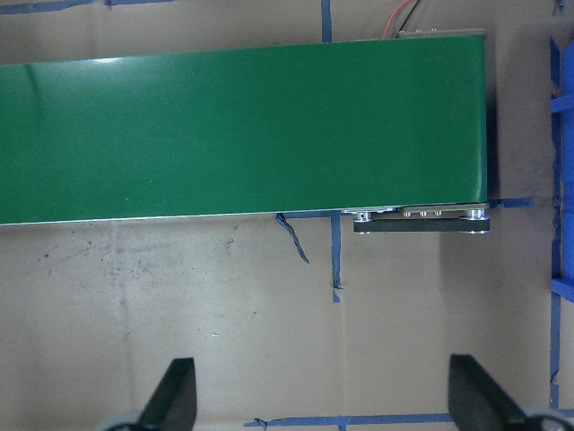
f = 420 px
Find the distance between the spot at (x=413, y=332) and the camera. (Unit: cm)
Answer:
46.9 cm.
Find the distance between the spot at (x=384, y=105) and the camera. (Unit: cm)
Answer:
38.2 cm.
Find the distance between the spot at (x=27, y=163) and the camera. (Unit: cm)
Answer:
39.9 cm.
Find the distance between the spot at (x=508, y=416) and the camera. (Unit: cm)
Answer:
10.9 cm.
